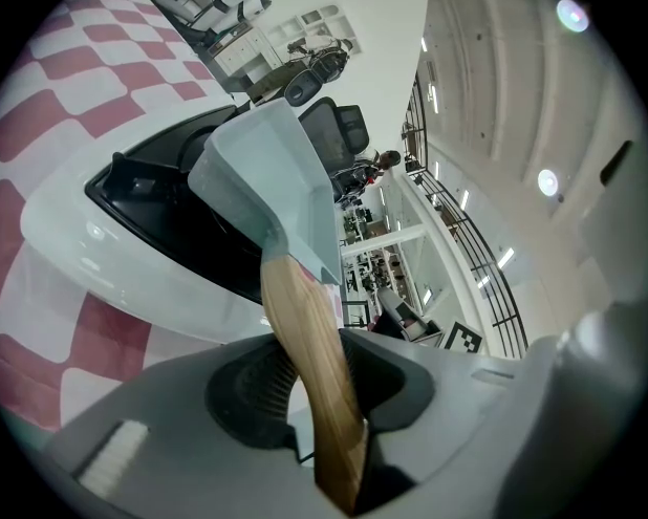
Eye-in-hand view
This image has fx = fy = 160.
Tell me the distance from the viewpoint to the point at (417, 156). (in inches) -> 181.7 inches
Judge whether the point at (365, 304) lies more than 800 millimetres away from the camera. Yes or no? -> yes
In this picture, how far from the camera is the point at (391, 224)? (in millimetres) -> 6338 millimetres
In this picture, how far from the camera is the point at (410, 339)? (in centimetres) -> 22.2 centimetres
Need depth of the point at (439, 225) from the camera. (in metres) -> 3.566 metres
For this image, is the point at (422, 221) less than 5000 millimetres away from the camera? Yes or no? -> yes
